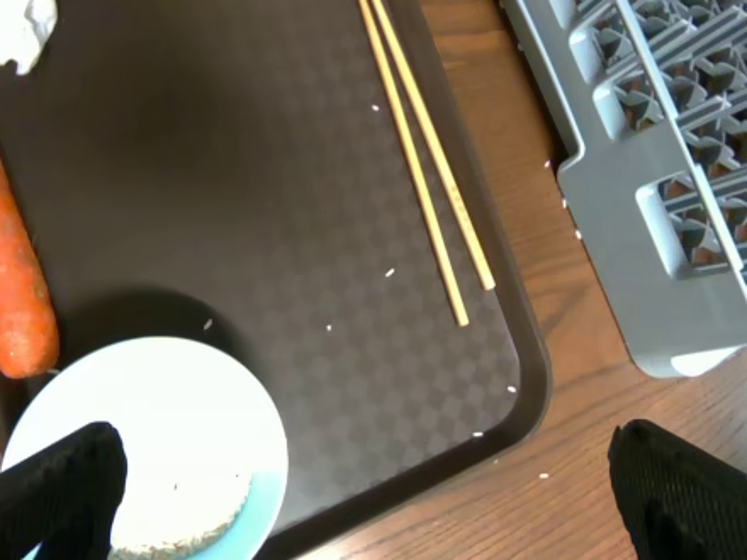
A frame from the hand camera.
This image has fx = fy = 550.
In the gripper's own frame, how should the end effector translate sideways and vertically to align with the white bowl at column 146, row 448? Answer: 4.4 in to the left; 5.3 in down.
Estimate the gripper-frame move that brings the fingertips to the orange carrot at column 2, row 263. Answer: 6.8 in to the left; 1.8 in down; 6.3 in forward.
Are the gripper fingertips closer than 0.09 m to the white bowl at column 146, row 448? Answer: No
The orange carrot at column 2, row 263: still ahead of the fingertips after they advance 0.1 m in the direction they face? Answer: Yes
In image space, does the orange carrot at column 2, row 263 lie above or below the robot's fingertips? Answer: Above.
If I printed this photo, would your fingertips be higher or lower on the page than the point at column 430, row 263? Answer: Lower.
